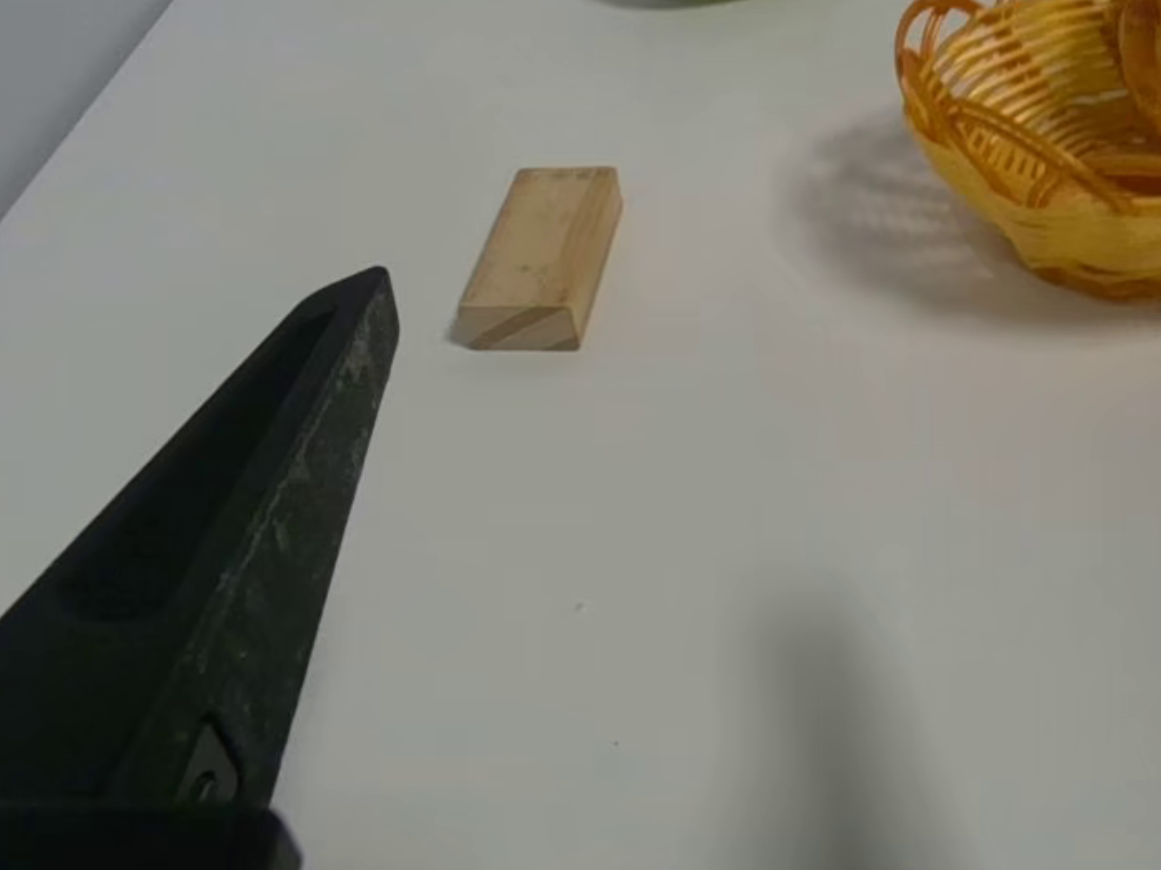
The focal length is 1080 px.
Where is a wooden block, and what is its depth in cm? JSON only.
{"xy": [526, 303], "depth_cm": 27.0}
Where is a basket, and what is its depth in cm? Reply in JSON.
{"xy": [1118, 212], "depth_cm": 23.4}
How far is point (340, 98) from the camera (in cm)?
39.7
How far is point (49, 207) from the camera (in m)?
0.366
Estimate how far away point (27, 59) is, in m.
0.396
